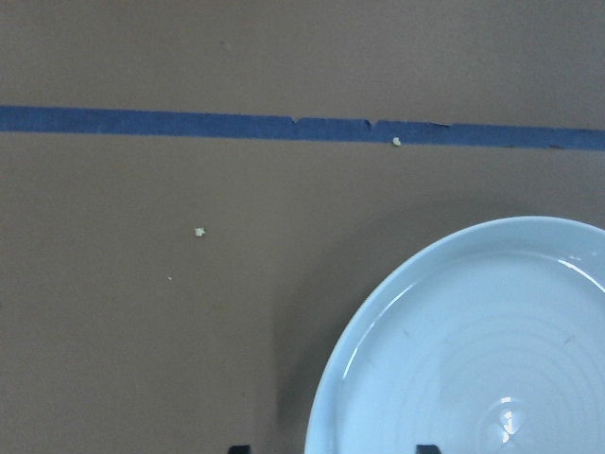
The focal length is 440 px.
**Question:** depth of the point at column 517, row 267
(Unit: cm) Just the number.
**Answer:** 18.3

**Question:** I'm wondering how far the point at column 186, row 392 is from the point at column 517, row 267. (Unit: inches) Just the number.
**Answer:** 5.6

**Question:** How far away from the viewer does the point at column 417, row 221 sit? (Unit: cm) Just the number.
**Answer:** 18.6

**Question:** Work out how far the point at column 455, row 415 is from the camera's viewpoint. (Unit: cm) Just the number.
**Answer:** 17.8

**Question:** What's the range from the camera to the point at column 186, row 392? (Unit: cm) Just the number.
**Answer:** 16.8

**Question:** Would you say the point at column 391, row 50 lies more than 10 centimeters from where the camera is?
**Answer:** yes

